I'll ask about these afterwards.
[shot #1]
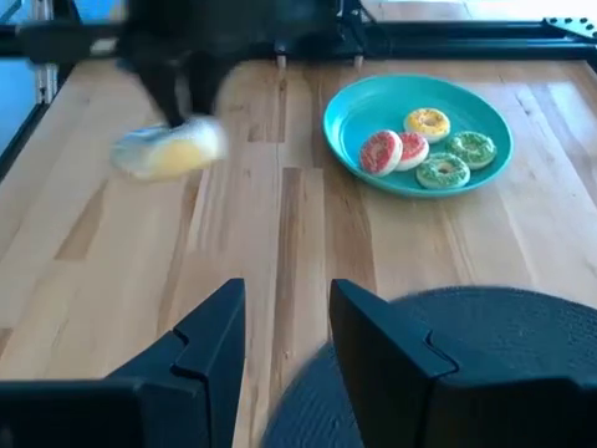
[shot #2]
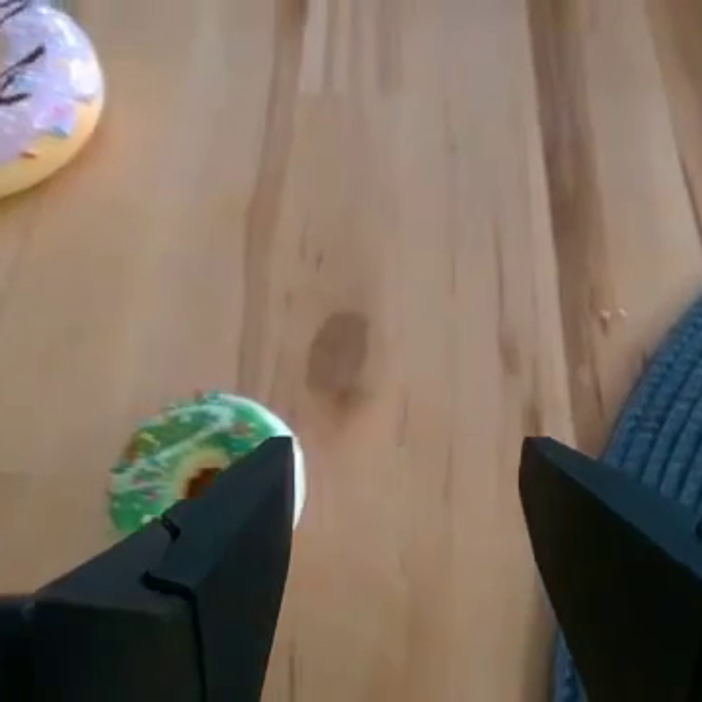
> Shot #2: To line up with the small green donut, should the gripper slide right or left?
Left
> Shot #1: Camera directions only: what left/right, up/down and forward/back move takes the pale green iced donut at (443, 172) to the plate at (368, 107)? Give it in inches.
2.1 inches left, 3.5 inches up, 3.2 inches forward
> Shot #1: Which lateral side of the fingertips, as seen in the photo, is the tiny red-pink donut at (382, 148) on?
Right
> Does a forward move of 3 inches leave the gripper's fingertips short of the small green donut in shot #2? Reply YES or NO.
NO
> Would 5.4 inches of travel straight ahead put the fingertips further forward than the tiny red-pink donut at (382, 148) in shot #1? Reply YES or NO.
NO
